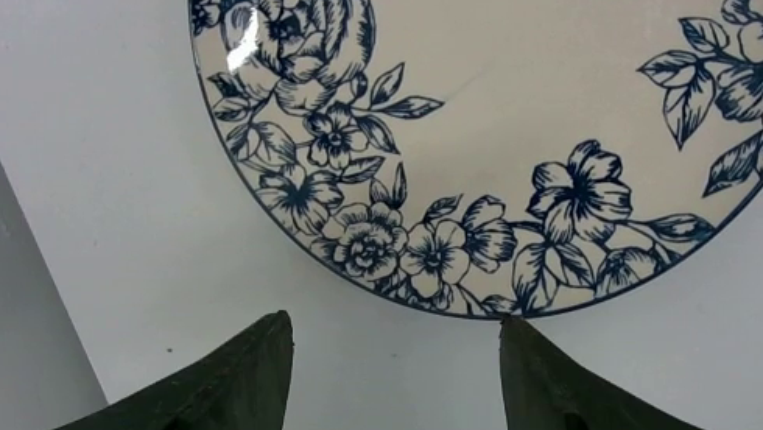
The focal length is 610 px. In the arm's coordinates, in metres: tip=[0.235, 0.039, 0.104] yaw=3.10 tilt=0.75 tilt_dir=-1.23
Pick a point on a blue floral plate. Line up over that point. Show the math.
Blue floral plate: pixel (592, 67)
Where the gripper would land: (480, 262)
Offset right in the picture ~ 0.038 m
Offset up in the picture ~ 0.070 m
Picture right, in the arm's axes = (cos(yaw), sin(yaw)) = (cos(3.10), sin(3.10)) = (-0.999, 0.042)
Picture up, in the arm's axes = (-sin(yaw), cos(yaw)) = (-0.042, -0.999)
Move = offset right * picture right + offset up * picture up = 0.038 * (-0.999, 0.042) + 0.070 * (-0.042, -0.999) = (-0.041, -0.068) m
New position = tip + move = (0.235, 0.039) + (-0.041, -0.068) = (0.194, -0.029) m
Length of the move = sqrt((-0.041)**2 + (-0.068)**2) = 0.079 m
Lined up before the move (within 0.02 m)? 0.079 >= 0.02, so no
